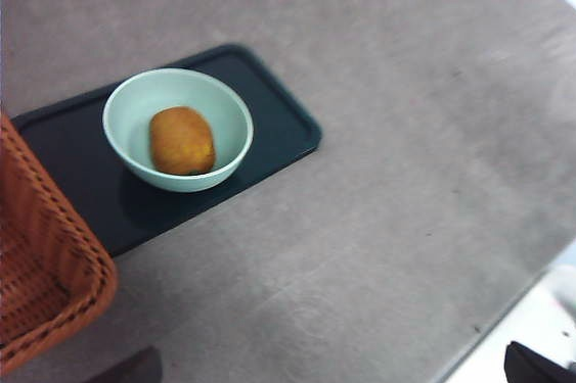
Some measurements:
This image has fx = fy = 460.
Are the gripper fingertips closer than 90 cm to the bowl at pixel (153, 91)? Answer yes or no.
Answer:
yes
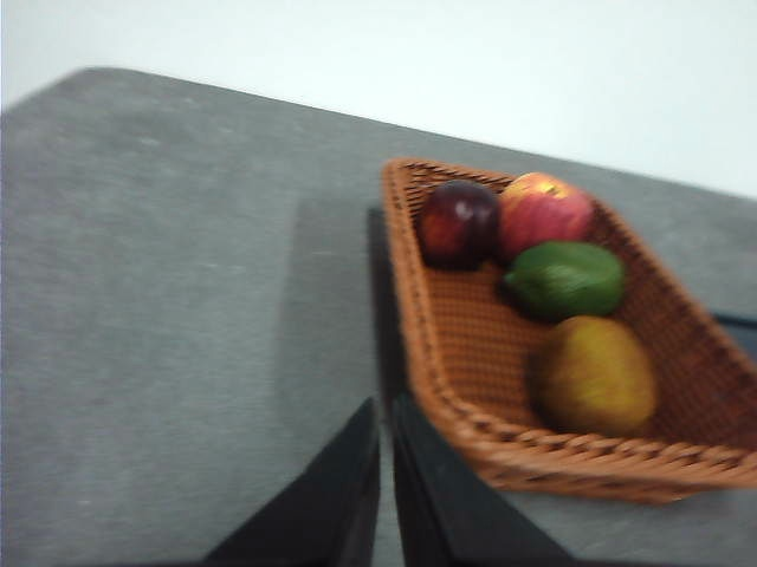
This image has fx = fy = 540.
Are the gripper fingertips closer than 11 cm to the green fruit at pixel (561, 280)? Answer yes or no.
Answer:
no
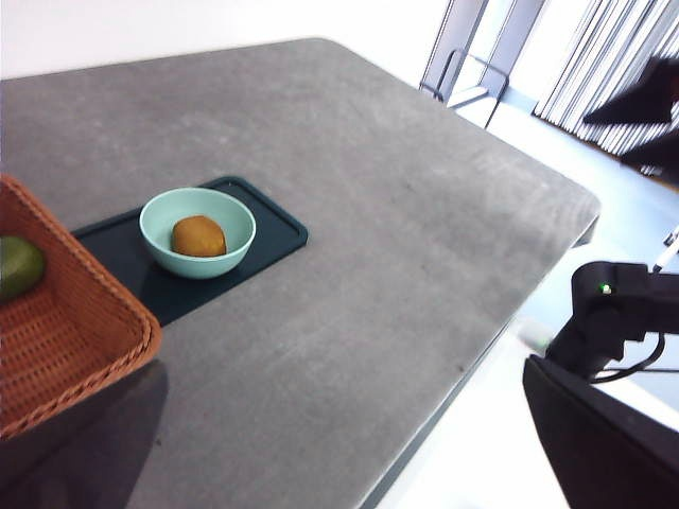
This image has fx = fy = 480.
Are the gripper fingertips closer than 20 cm to the green fruit? Answer yes or no.
Answer:
no
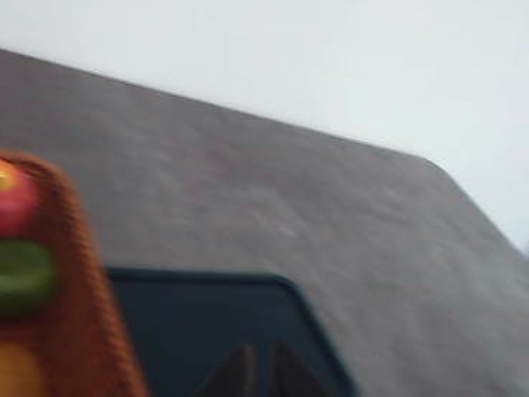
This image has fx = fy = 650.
Are the gripper fingertips closer than 21 cm to the green fruit at pixel (3, 277)? Answer yes or no.
Answer:
no
